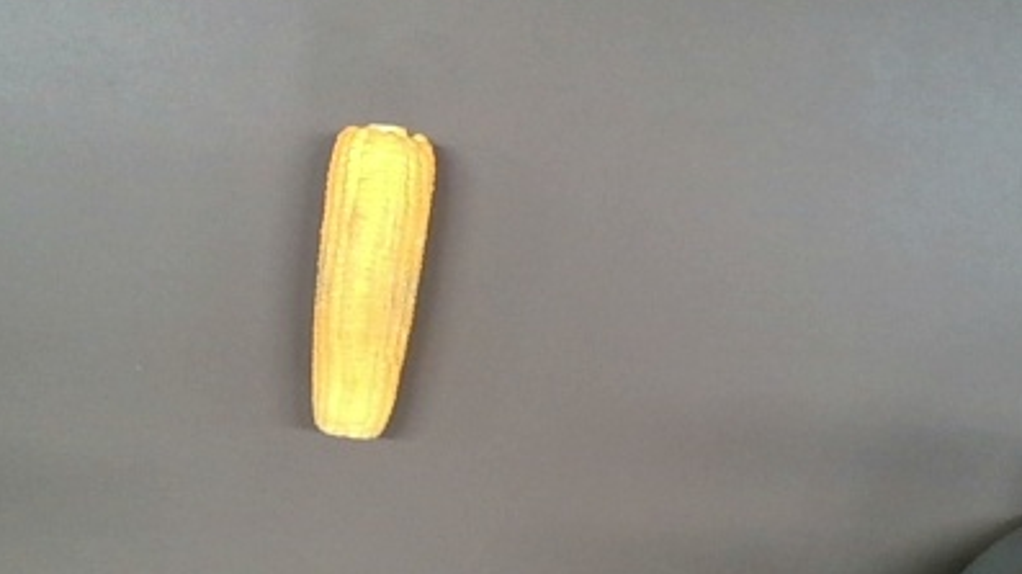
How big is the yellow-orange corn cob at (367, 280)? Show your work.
True span ≈ 15.1 cm
Opposite edges: (348, 437), (387, 128)
Span in pixels = √((387 - 348)² + (437 - 128)²) = 311 px
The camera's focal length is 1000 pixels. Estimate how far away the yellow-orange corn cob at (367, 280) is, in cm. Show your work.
Depth = focal length · true span / span in pixels = 1000 · 15.1 / 311 = 48.6 cm
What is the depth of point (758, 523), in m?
0.54
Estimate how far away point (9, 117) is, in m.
0.50
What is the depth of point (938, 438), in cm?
53.4
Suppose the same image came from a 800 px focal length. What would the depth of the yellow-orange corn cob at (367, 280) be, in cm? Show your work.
Depth = focal length · true span / span in pixels = 800 · 15.1 / 311 = 38.8 cm
